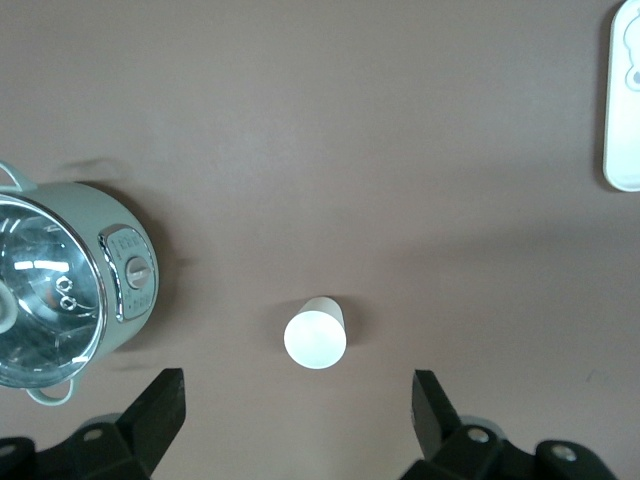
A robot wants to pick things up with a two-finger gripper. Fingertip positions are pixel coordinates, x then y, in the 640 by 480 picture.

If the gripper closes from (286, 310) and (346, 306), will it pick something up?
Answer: Yes

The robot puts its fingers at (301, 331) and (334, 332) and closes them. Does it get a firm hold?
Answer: No

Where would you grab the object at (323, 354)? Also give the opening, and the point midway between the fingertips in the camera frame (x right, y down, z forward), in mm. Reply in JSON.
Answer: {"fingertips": [[284, 320], [352, 340]], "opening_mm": 90, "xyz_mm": [-7, 109, 492]}

